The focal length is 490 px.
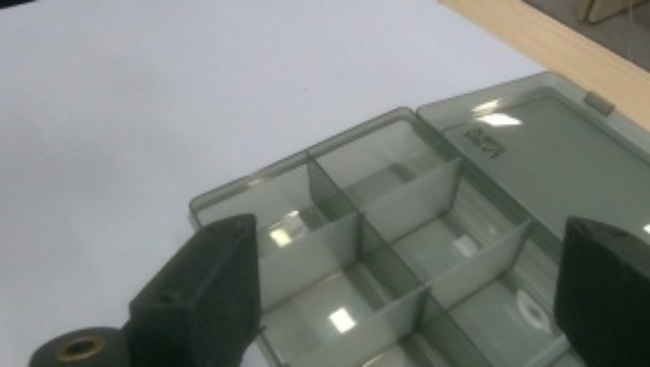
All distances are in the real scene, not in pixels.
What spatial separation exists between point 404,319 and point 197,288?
0.518ft

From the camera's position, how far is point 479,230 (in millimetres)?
260

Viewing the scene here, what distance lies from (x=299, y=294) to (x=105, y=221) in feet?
0.400

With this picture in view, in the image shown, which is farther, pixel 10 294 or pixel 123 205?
pixel 123 205

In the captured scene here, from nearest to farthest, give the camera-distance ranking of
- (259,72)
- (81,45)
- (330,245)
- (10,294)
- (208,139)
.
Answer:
(330,245)
(10,294)
(208,139)
(259,72)
(81,45)

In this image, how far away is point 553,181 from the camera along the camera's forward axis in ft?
0.912

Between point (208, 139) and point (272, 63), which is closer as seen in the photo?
point (208, 139)

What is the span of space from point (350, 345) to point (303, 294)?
0.177 feet

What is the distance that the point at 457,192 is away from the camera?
25.9cm

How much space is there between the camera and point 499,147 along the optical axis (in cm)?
28.9

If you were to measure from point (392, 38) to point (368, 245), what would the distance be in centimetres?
22.3

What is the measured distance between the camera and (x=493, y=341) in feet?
0.714

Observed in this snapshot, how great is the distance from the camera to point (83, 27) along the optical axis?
41.7 centimetres

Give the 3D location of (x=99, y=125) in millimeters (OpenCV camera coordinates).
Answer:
(-149, -38, 337)

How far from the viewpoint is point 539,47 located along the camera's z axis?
0.412m

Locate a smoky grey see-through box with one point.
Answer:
(515,270)

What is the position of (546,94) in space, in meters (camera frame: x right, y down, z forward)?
(0.152, -0.061, 0.323)

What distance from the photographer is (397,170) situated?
292 millimetres
